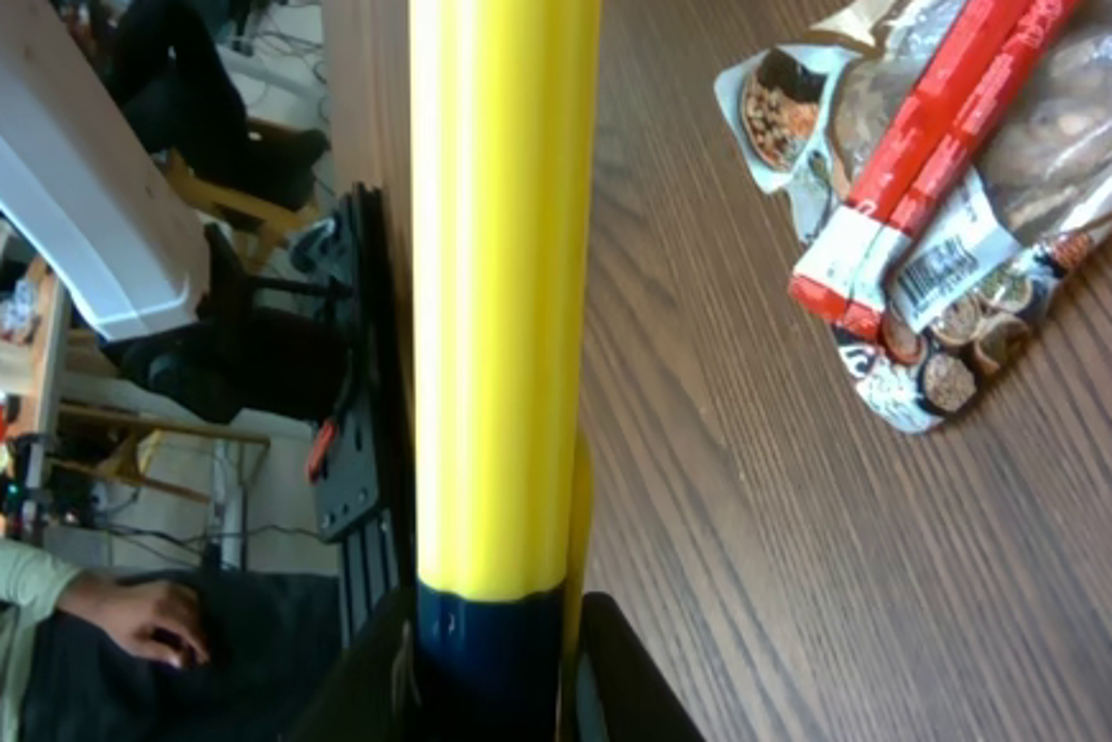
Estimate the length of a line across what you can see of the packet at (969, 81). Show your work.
Physical size: about 2.8 cm
Endpoints: (931, 57), (1009, 106)
Apparent size = sqrt((1009 - 931)^2 + (106 - 57)^2) = 92 px
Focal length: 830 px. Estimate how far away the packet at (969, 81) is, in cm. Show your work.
Depth = focal length * physical size / apparent size = 830 * 2.8 / 92 = 25.3 cm
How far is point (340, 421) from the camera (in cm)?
52.5
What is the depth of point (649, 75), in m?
0.417
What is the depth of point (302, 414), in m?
0.520
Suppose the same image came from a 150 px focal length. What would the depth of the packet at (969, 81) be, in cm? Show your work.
Depth = focal length * physical size / apparent size = 150 * 2.8 / 92 = 4.6 cm
